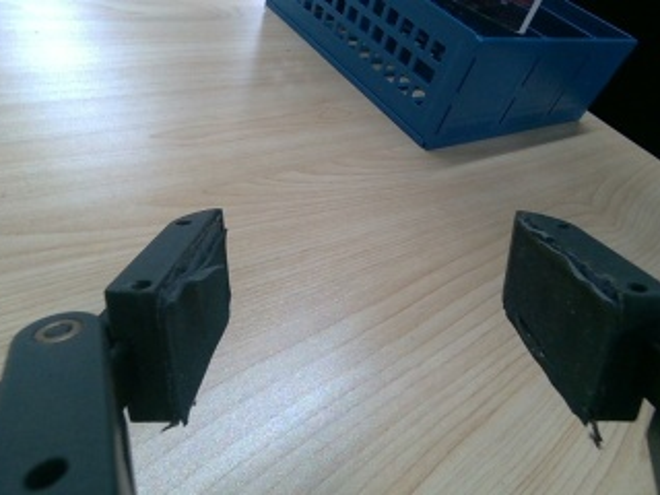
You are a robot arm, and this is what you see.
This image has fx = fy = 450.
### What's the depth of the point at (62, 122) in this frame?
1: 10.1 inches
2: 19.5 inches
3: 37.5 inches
1

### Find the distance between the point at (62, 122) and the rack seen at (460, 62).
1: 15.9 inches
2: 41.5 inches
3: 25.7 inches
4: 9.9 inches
4

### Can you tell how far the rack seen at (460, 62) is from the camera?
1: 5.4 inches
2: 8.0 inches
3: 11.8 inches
3

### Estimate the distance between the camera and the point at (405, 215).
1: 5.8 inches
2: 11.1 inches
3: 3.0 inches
2

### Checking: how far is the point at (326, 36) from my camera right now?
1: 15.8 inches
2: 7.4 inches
1

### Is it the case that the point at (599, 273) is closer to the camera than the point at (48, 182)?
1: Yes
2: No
1

